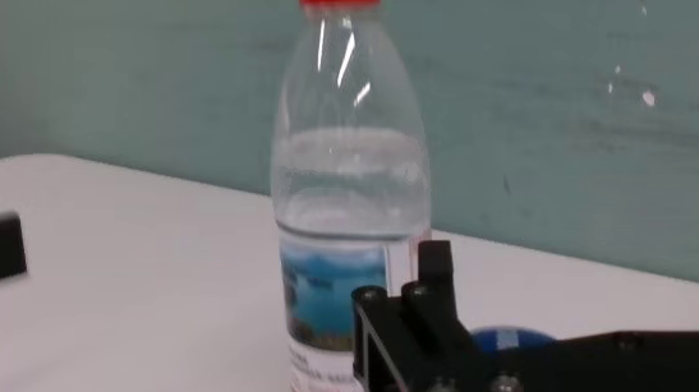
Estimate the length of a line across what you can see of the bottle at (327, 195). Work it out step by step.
Actual size ≈ 6.1 cm
Opposite edges: (271, 195), (430, 195)
Size in pixels = 430 − 271 = 159 px
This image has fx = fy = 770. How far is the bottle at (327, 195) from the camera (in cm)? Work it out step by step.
Distance = focal length × actual size / size in pixels = 770 × 6.1 / 159 = 29.5 cm
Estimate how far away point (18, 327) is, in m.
0.496
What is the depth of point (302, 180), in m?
0.287
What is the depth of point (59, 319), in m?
0.506
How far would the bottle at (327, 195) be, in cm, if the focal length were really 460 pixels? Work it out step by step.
Distance = focal length × actual size / size in pixels = 460 × 6.1 / 159 = 17.6 cm
